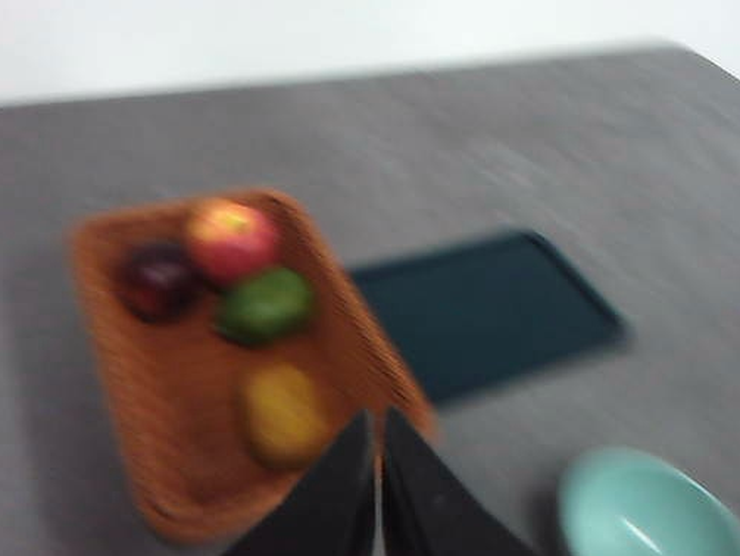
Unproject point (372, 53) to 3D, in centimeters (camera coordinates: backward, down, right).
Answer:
(-93.3, -31.5, 0.4)

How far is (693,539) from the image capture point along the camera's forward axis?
18.13 inches

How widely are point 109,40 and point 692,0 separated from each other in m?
0.966

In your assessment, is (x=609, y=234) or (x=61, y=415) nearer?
(x=61, y=415)

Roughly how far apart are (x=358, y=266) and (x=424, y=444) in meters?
0.547

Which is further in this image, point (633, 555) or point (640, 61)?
point (640, 61)

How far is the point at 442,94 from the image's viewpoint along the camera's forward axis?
0.935 metres

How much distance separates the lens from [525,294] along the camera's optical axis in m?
0.655

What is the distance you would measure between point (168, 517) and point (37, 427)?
0.514ft

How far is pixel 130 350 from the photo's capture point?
1.606 ft

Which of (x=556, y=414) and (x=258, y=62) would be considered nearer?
(x=556, y=414)

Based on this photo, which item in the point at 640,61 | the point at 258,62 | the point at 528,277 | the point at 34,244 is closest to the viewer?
the point at 34,244

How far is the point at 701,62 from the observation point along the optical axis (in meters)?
1.151

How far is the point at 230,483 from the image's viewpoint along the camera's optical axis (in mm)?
459

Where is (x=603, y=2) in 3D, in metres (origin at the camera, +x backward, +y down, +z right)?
(-1.063, -0.442, 0.374)

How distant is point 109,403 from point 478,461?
28.1 cm

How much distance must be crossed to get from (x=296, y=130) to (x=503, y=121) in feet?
0.948

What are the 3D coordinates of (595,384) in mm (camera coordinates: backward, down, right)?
(-587, 94, 198)

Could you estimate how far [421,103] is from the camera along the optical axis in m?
0.908

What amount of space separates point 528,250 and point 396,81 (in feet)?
1.211

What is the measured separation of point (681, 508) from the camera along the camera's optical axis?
0.473 m

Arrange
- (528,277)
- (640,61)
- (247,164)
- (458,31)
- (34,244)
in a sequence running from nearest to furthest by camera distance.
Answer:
(34,244)
(528,277)
(247,164)
(458,31)
(640,61)

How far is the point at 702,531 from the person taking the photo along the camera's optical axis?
18.00 inches
